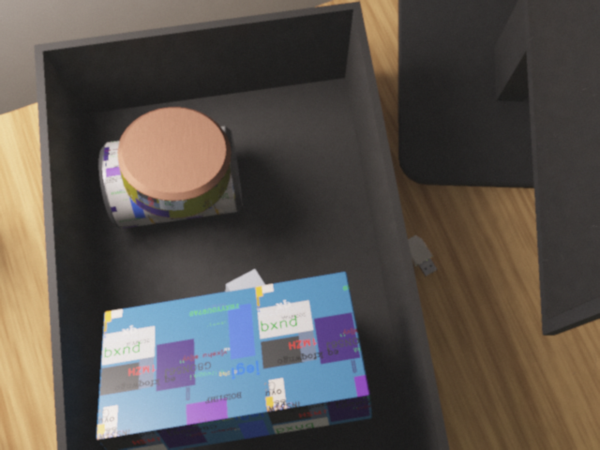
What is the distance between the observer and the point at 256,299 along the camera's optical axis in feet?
1.680

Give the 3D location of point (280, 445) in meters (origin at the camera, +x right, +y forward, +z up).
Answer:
(-0.016, 0.594, -0.182)

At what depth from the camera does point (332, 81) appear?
2.246 ft

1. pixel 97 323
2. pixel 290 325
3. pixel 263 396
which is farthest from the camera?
pixel 97 323

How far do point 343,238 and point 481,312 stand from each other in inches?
5.37

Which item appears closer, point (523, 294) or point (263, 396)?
point (263, 396)

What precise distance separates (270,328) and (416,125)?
0.879 ft

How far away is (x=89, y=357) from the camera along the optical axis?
568mm

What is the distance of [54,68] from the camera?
23.27 inches

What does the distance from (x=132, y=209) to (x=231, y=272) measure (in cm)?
10.4

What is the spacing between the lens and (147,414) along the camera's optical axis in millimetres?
467

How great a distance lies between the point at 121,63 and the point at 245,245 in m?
0.187

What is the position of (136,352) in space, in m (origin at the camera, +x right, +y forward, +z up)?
(-0.113, 0.497, -0.088)

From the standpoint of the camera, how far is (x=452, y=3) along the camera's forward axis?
2.295 ft

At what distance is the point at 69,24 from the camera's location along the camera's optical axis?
87.7cm

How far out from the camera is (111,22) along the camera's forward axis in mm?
902

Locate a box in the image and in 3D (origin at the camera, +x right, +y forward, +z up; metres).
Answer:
(232,367), at (-0.045, 0.481, -0.095)
